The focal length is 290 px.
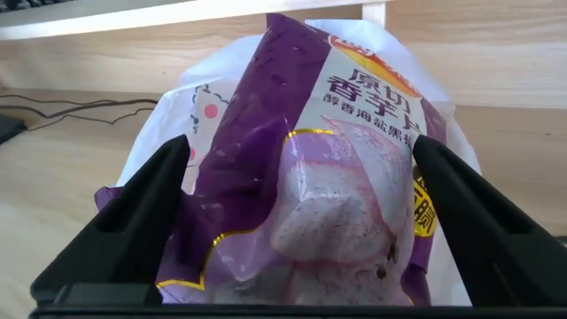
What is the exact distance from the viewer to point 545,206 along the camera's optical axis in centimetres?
28.6

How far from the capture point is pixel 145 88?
2.012 ft

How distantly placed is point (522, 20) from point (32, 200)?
62.6 centimetres

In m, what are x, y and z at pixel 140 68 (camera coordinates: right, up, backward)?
(-0.286, 0.182, -0.584)

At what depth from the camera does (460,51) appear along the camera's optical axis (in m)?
0.34

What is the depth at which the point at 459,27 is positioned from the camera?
32.8cm

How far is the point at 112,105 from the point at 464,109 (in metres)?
0.63

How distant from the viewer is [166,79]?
579mm

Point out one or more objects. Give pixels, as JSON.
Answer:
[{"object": "shopping bag", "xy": [199, 111]}, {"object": "packet", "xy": [328, 177]}]

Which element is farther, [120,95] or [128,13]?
[120,95]

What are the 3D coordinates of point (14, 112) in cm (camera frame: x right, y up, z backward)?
(-58.7, 10.2, -63.4)

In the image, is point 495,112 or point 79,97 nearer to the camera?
point 495,112

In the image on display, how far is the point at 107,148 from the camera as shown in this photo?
47.5 centimetres

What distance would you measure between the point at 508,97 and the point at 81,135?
659 millimetres

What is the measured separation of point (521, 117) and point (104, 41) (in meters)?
0.71

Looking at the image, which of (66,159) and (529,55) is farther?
(66,159)

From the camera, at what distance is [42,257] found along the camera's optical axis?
310 mm

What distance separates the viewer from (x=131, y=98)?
613 mm
